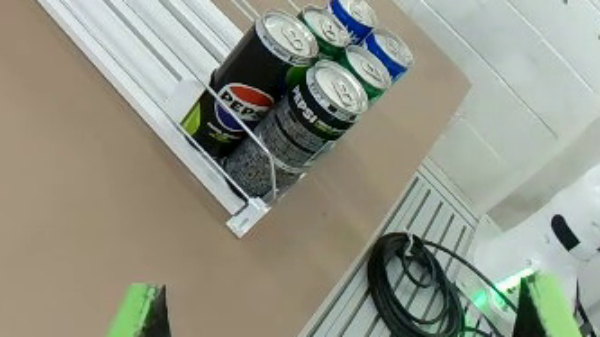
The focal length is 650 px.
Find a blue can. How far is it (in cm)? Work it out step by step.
Pixel: (388, 47)
Edges: (373, 30), (406, 70)
Span in the image = √((406 - 373)² + (70 - 30)²) = 52 px
Real span ≈ 5.1 cm
Depth = focal length · real span / span in the image = 650 · 5.1 / 52 = 63.7 cm
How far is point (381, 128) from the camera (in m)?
0.809
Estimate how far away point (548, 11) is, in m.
1.788
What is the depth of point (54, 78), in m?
0.544
